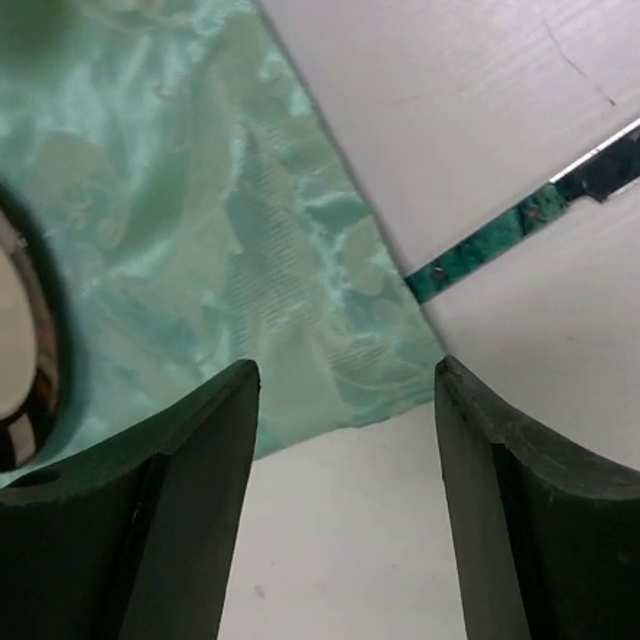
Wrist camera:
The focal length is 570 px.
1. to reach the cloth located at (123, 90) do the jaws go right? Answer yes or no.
No.
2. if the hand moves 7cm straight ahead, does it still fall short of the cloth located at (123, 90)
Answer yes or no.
Yes.
